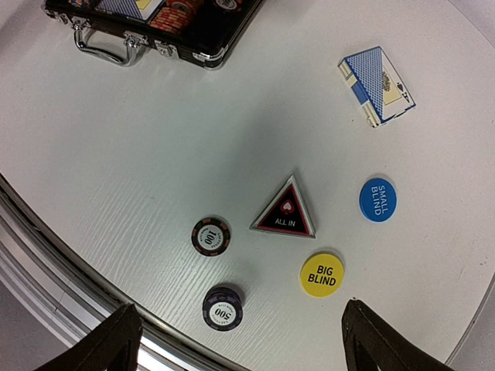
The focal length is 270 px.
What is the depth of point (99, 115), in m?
0.275
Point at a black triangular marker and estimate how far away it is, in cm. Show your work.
Pixel: (284, 216)
Opposite edges: (282, 234), (290, 177)
Span in the image = √((290 - 282)² + (234 - 177)²) = 58 px
Actual span ≈ 5.9 cm
Distance = focal length × actual span / span in the image = 270 × 5.9 / 58 = 27.5 cm
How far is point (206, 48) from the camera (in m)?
0.247
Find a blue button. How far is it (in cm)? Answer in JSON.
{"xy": [377, 197], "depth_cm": 27.8}
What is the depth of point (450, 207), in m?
0.288
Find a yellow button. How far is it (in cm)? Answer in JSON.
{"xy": [322, 272], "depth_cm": 26.9}
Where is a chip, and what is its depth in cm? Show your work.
Pixel: (210, 236)
Opposite edges: (211, 217), (211, 256)
Span in the image = 256 - 217 = 39 px
Actual span ≈ 4.0 cm
Distance = focal length × actual span / span in the image = 270 × 4.0 / 39 = 27.7 cm
